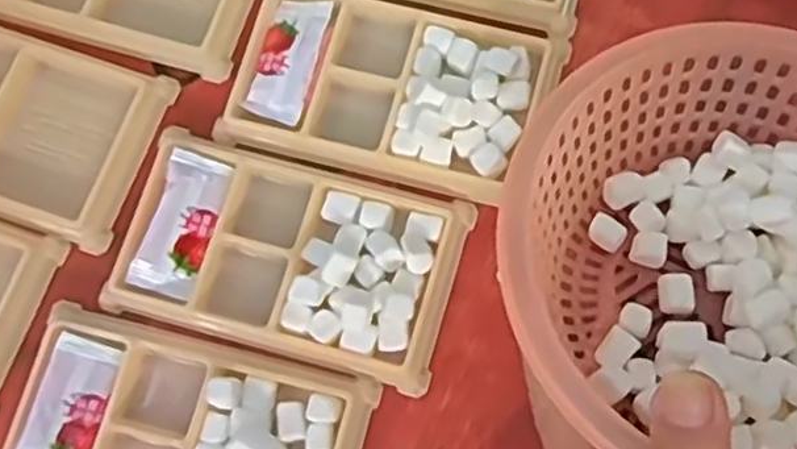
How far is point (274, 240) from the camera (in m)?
0.327
